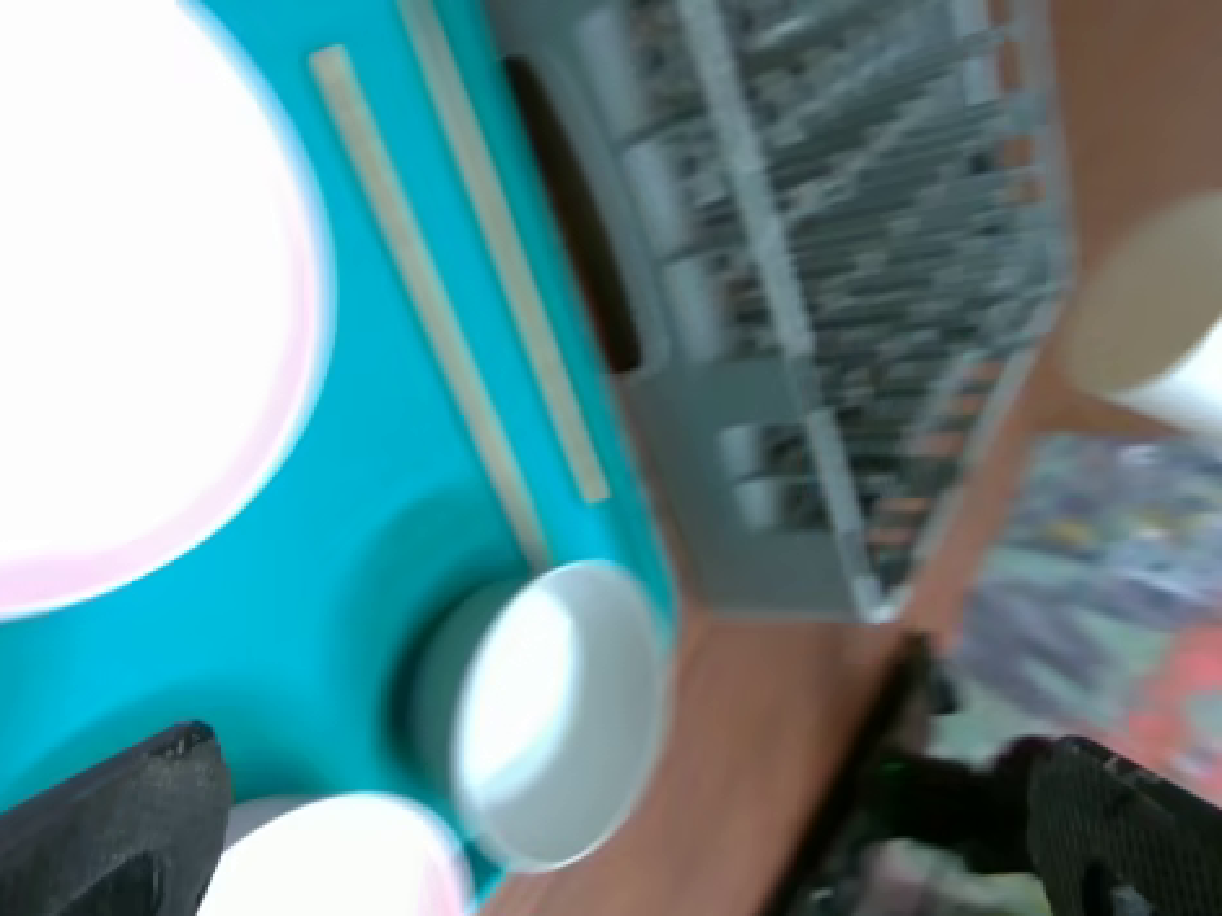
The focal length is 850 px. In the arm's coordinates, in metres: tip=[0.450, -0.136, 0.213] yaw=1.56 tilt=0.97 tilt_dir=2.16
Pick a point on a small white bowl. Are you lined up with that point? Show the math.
Small white bowl: at (540, 670)
Spot straight below the gripper: (53, 603)
Offset right in the picture ≈ 0.196 m
Offset up in the picture ≈ -0.049 m
Picture right, in the arm's axes = (cos(yaw), sin(yaw)) = (cos(1.56), sin(1.56)) = (0.011, 1.000)
Picture up, in the arm's axes = (-sin(yaw), cos(yaw)) = (-1.000, 0.011)
Move = offset right × picture right + offset up × picture up = 0.196 × (0.011, 1.000) + (-0.049) × (-1.000, 0.011) = (0.051, 0.195) m
Goal = tip + move = (0.450, -0.136) + (0.051, 0.195) = (0.501, 0.059) m
Distance to move = √(0.051² + 0.195²) = 0.202 m
Lined up (within 0.02 m)? 0.202 ≥ 0.02, so no
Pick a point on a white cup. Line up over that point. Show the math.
White cup: at (1220, 325)
Spot straight below the gripper: (53, 603)
Offset right in the picture ≈ 0.250 m
Offset up in the picture ≈ 0.087 m
Picture right, in the arm's axes = (cos(yaw), sin(yaw)) = (cos(1.56), sin(1.56)) = (0.011, 1.000)
Picture up, in the arm's axes = (-sin(yaw), cos(yaw)) = (-1.000, 0.011)
Move = offset right × picture right + offset up × picture up = 0.250 × (0.011, 1.000) + 0.087 × (-1.000, 0.011) = (-0.084, 0.251) m
Goal = tip + move = (0.450, -0.136) + (-0.084, 0.251) = (0.366, 0.115) m
Distance to move = √((-0.084)² + 0.251²) = 0.265 m
Lined up already (within 0.02 m)? 0.265 ≥ 0.02, so no
